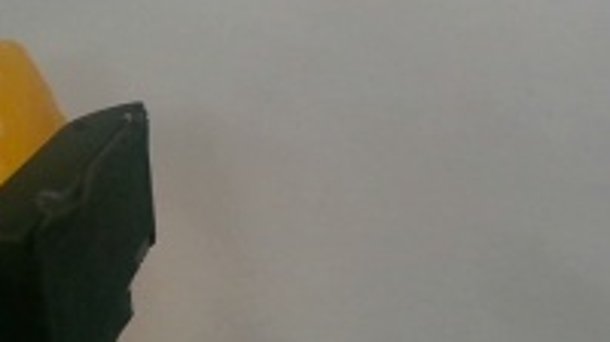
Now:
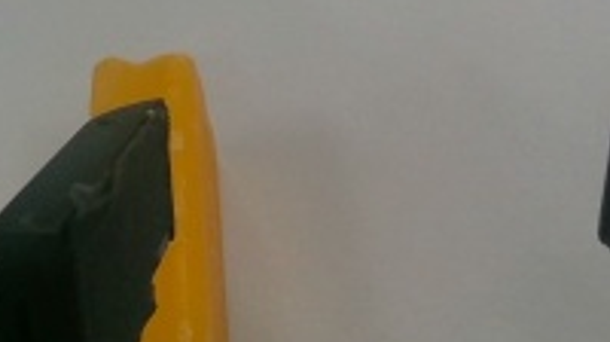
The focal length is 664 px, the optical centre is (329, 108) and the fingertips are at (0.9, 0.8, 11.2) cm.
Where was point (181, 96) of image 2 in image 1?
[5, 82]
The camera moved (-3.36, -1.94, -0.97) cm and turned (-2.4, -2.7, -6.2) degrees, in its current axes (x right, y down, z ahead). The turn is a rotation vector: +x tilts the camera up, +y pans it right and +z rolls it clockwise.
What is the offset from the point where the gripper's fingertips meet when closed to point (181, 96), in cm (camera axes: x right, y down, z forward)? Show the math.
Same point in image 1: (5, 82)
Lens distortion: small
With the camera's turn undone = (5, 82) rotated by (2.4, 2.7, 6.2) degrees = (48, 22)
Parallax in x = 48 - 181 = -133 px
Pixels from centre = 48 - 329 = -281 px
Depth = (focal length · move right - pixels from centre · move ahead) / parallax = (664 · (-3.36) - (-281) · (-0.97)) / (-133) = (-2231.04 - 272.57) / (-133) = -2503.61 / (-133) = 18.8 cm
Right of the camera = (x - centre x) · depth / focal length = (181 - 329) · 18.8 / 664 = -4.2 cm
Down from the camera = (y - centre y) · depth / focal length = (96 - 108) · 18.8 / 664 = -0.3 cm
From the fingertips = (right, down, depth) - fingertips = (-4.2, -0.3, 18.8) - (0.9, 0.8, 11.2) = (-5.1, -1.1, 7.6) cm
Between the fingers? no
